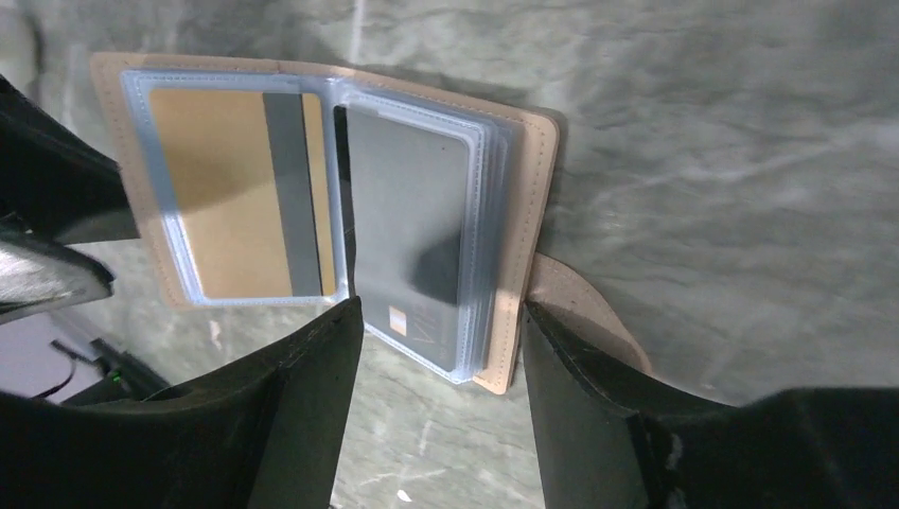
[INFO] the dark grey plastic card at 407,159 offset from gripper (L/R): 0.9 centimetres left
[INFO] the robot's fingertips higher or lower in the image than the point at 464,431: higher
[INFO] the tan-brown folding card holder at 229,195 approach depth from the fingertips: 3.5 centimetres
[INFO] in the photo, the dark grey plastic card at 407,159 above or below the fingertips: above
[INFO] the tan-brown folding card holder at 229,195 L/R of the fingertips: left
